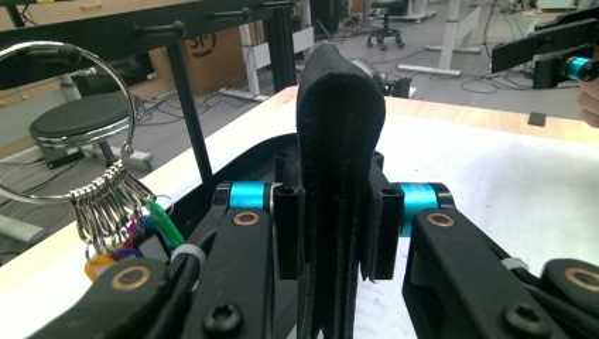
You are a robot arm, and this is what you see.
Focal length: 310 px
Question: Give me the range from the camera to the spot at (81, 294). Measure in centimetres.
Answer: 25.2 centimetres

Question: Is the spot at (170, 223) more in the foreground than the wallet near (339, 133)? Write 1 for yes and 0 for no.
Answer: 0

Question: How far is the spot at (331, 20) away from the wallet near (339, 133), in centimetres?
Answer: 416.6 centimetres

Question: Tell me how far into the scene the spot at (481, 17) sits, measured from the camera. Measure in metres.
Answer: 3.117 metres

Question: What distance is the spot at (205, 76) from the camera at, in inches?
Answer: 94.8 inches

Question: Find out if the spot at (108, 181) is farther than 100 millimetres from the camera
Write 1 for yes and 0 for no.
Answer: 1

